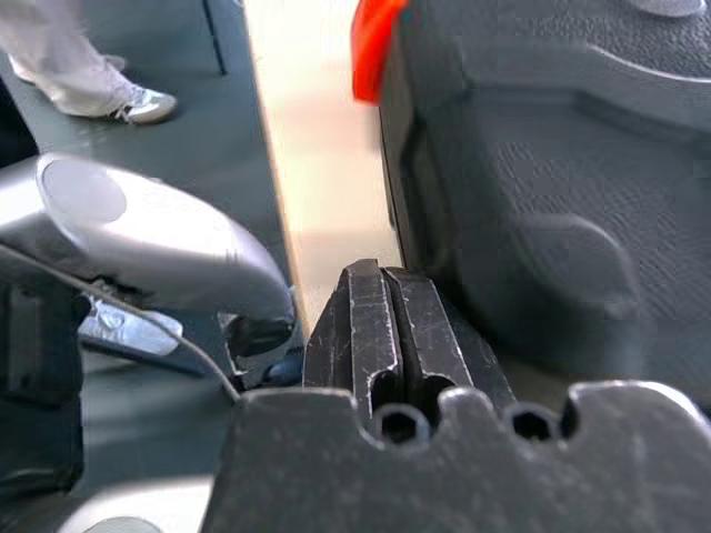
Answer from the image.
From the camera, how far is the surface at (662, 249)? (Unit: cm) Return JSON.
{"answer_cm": 9.3}

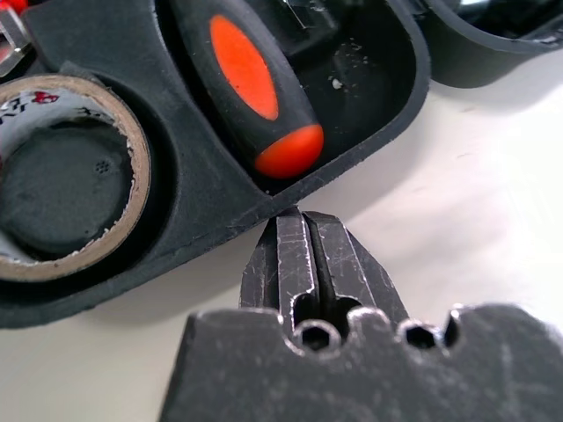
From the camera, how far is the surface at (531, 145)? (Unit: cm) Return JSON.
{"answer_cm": 12.9}

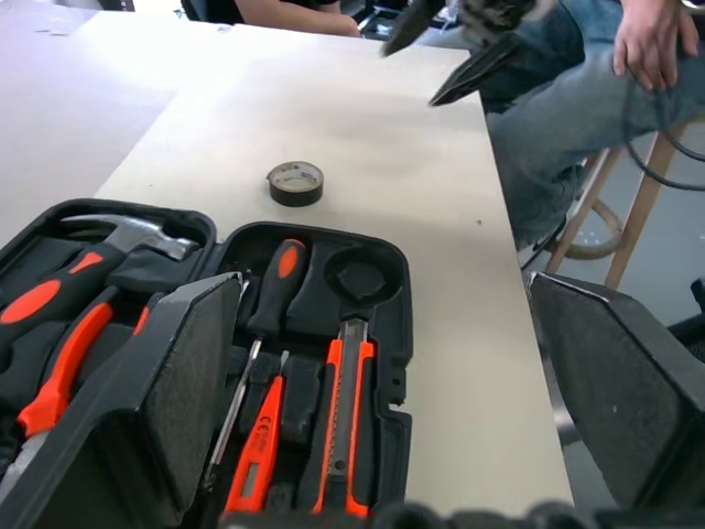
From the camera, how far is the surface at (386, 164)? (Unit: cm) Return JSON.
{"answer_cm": 44.7}

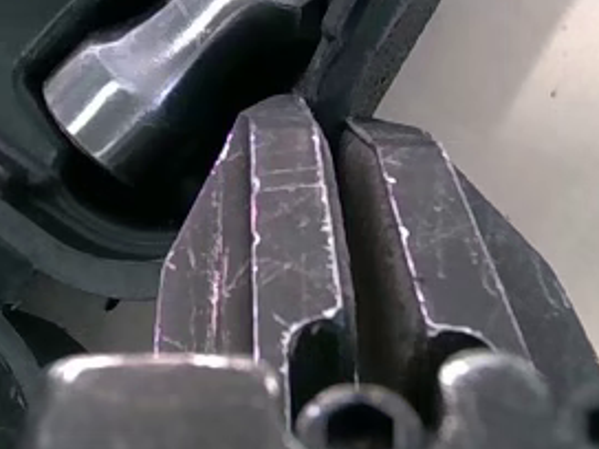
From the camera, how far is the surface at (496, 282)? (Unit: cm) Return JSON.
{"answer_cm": 6.4}

